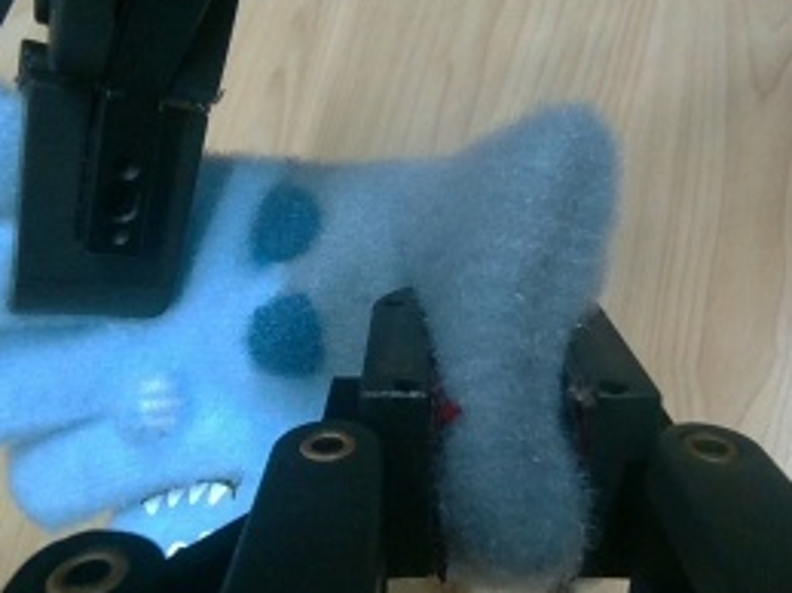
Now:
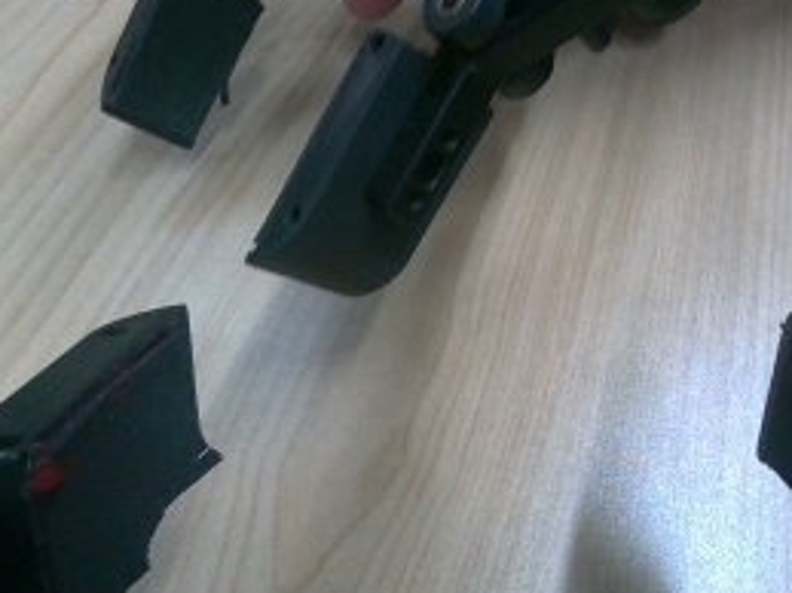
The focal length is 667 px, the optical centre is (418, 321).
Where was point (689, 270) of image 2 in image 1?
out of view
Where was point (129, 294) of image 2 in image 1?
hidden
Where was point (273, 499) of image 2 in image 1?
[699, 386]
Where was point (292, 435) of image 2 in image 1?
[698, 347]
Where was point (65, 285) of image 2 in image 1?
hidden
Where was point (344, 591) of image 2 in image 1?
[758, 431]
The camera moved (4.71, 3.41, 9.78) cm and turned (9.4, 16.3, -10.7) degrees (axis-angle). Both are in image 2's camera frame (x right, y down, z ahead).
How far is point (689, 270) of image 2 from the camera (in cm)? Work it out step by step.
In image 1: out of view, so can't triangulate
Estimated depth ≈ 15.4 cm
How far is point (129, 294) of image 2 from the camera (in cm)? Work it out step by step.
In image 1: hidden, so can't triangulate
Estimated depth ≈ 15.2 cm
